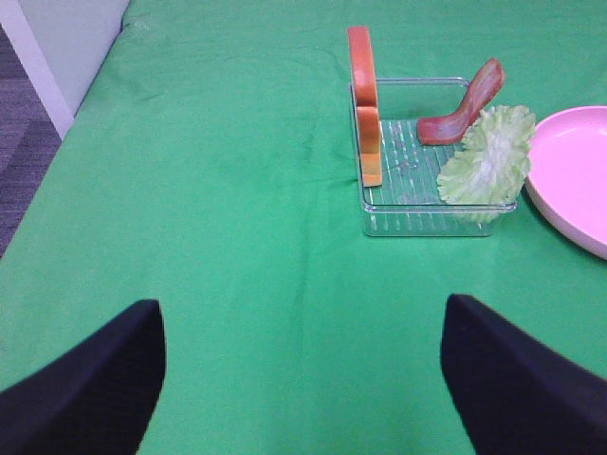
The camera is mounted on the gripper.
The fingertips would come level with the plate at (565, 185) after a forward move of 0.35 metres.
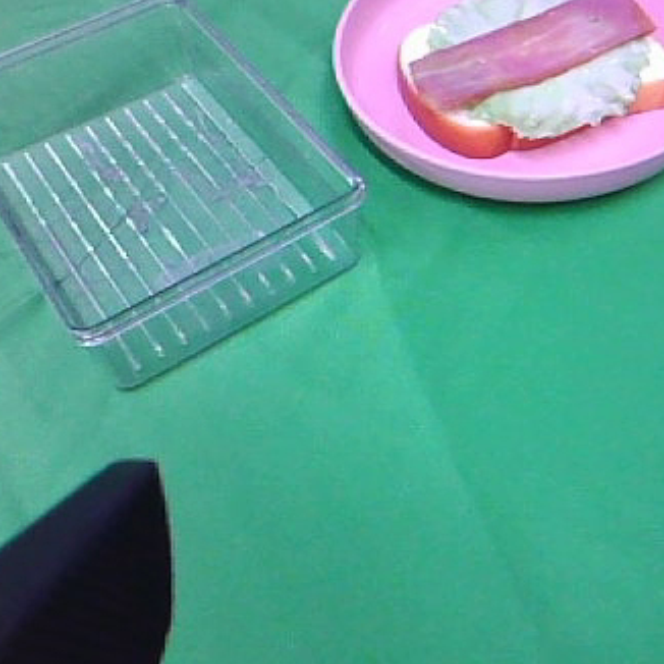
The fingertips would come level with the plate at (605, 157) after a forward move of 0.38 metres.
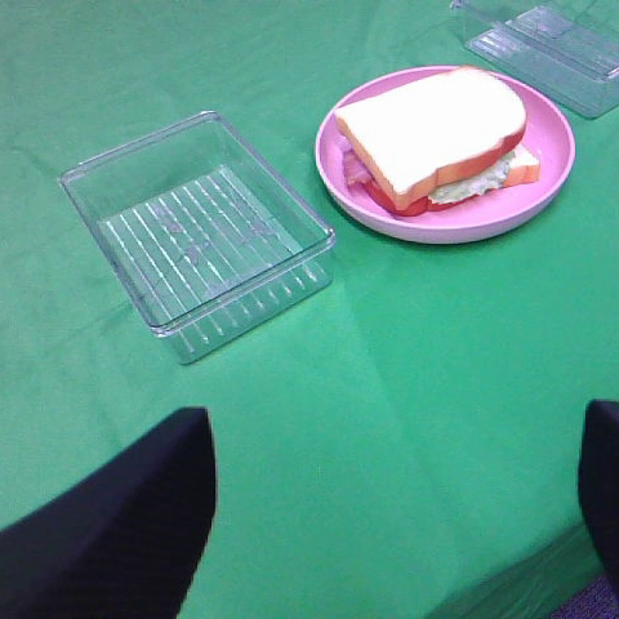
The fingertips would come level with the plate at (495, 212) after a forward move of 0.39 metres.
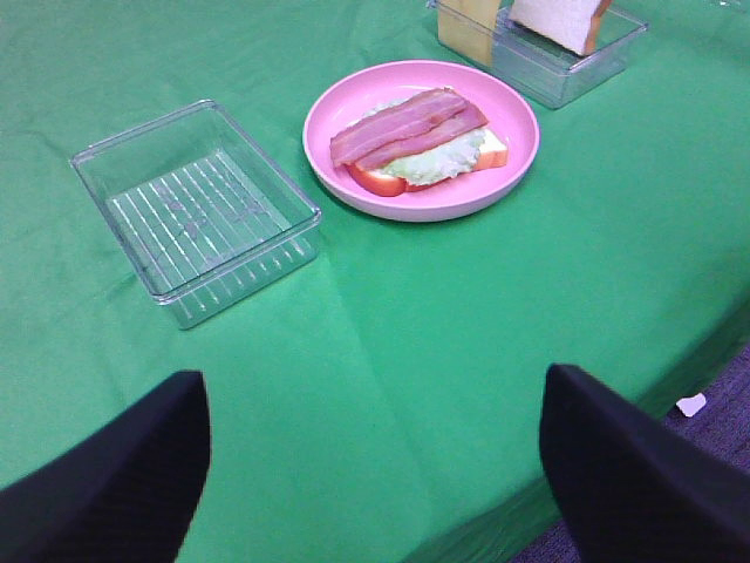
The fingertips would come level with the plate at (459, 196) after a forward move of 0.38 metres.
